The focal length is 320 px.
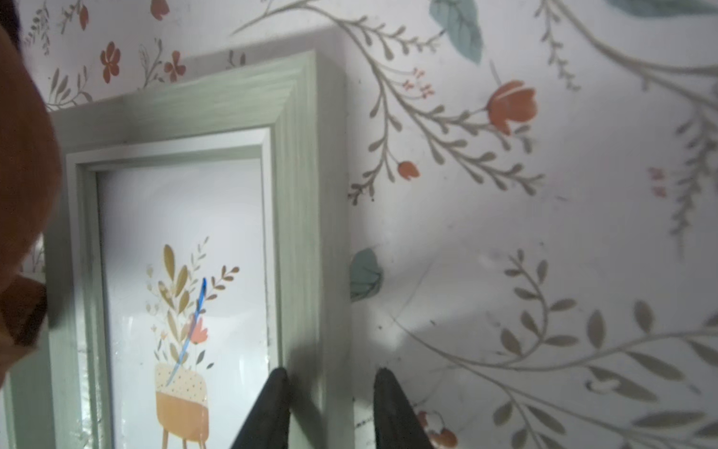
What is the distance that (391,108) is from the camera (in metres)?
0.098

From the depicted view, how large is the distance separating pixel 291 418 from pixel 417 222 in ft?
0.219

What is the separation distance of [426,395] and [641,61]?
9.8 cm

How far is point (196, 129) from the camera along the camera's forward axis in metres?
0.102

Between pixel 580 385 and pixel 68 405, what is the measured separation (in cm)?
20.3

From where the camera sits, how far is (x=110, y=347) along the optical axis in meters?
0.141

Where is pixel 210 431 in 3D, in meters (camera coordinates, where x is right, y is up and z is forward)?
(-0.060, -0.077, 0.127)

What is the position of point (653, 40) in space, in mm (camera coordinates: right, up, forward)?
(66, 39, 76)

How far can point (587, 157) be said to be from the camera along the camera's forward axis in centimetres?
8.3

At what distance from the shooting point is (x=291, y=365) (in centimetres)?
9.7

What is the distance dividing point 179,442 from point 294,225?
110mm

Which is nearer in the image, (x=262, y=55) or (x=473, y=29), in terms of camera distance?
(x=473, y=29)

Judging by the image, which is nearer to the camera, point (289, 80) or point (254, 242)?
point (289, 80)

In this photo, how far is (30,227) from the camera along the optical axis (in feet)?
0.274

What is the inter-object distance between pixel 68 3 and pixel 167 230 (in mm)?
137

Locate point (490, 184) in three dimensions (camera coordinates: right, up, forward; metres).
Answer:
(0.035, 0.010, 0.090)

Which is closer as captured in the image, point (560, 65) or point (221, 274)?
point (560, 65)

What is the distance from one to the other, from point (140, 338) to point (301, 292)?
0.093m

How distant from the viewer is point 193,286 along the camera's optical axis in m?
0.122

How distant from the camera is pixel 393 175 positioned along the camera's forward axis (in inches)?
3.91

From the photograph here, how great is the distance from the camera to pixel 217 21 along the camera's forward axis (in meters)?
0.117
